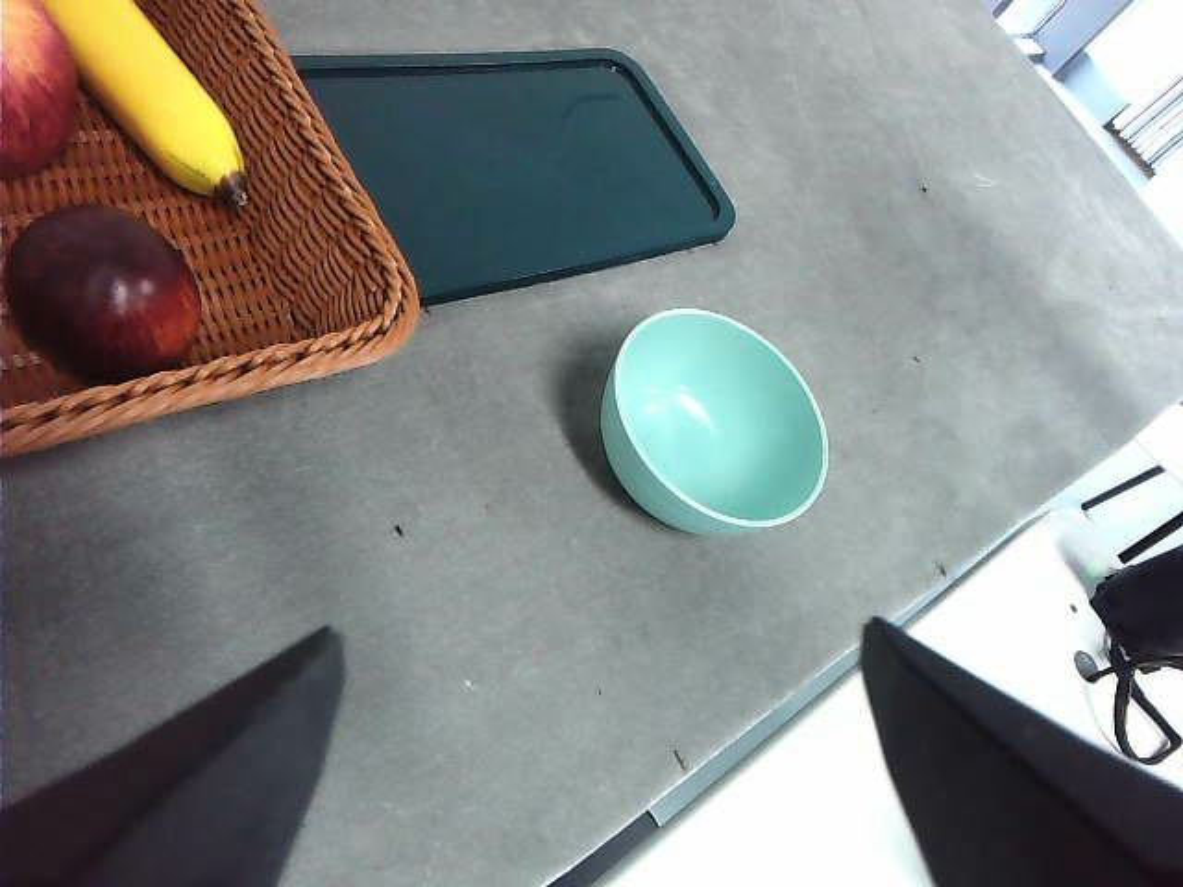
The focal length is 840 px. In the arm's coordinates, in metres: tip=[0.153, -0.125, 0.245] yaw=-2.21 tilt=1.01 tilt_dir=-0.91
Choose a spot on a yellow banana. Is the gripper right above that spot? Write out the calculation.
Yellow banana: pixel (134, 72)
Spot straight below the gripper: (363, 868)
Gap right in the image ~ -0.151 m
Gap up in the image ~ 0.289 m
Image right, in the arm's axes = (cos(yaw), sin(yaw)) = (cos(-2.21), sin(-2.21)) = (-0.597, -0.803)
Image up, in the arm's axes = (-sin(yaw), cos(yaw)) = (0.803, -0.597)
Move = gap right * image right + gap up * image up = -0.151 * (-0.597, -0.803) + 0.289 * (0.803, -0.597) = (0.322, -0.051) m
Goal = tip + move = (0.153, -0.125) + (0.322, -0.051) = (0.475, -0.176) m
Distance to move = sqrt(0.322**2 + (-0.051)**2) = 0.326 m
Lined up (within 0.02 m)? 0.326 >= 0.02, so no
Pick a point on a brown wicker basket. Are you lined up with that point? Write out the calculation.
Brown wicker basket: pixel (305, 281)
Spot straight below the gripper: (363, 868)
Gap right in the image ~ -0.066 m
Gap up in the image ~ 0.228 m
Image right, in the arm's axes = (cos(yaw), sin(yaw)) = (cos(-2.21), sin(-2.21)) = (-0.597, -0.803)
Image up, in the arm's axes = (-sin(yaw), cos(yaw)) = (0.803, -0.597)
Move = gap right * image right + gap up * image up = -0.066 * (-0.597, -0.803) + 0.228 * (0.803, -0.597) = (0.222, -0.083) m
Goal = tip + move = (0.153, -0.125) + (0.222, -0.083) = (0.375, -0.208) m
Distance to move = sqrt(0.222**2 + (-0.083)**2) = 0.237 m
Lined up (within 0.02 m)? 0.237 >= 0.02, so no
